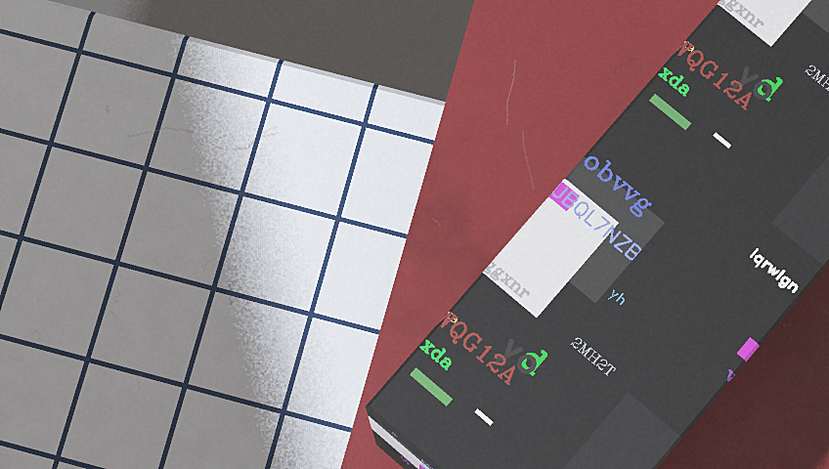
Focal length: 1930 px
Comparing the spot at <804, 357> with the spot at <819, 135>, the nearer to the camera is the spot at <819, 135>.
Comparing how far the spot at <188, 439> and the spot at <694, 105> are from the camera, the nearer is the spot at <694, 105>.
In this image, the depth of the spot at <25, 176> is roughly 59.0 cm.
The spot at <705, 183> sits 48.5 cm from the camera.
